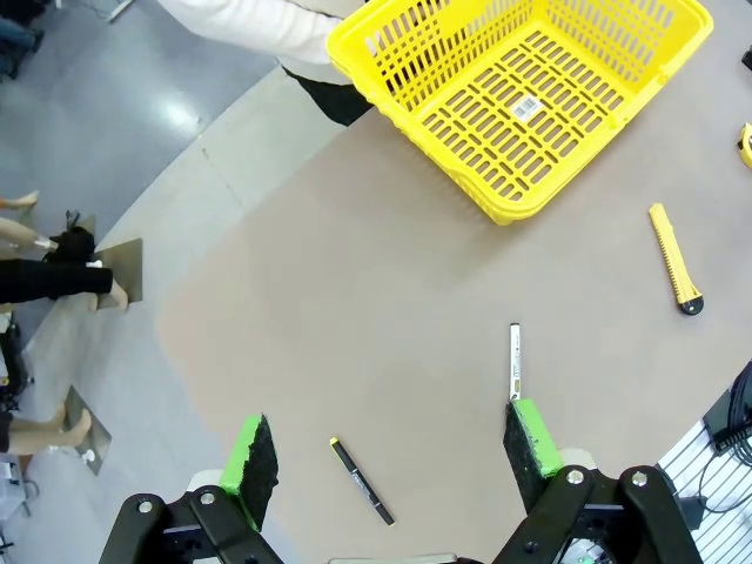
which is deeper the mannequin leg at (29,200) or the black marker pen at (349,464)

mannequin leg

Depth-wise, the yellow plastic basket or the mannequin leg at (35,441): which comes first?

yellow plastic basket

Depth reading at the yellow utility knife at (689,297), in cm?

41.0

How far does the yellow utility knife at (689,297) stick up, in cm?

1.6

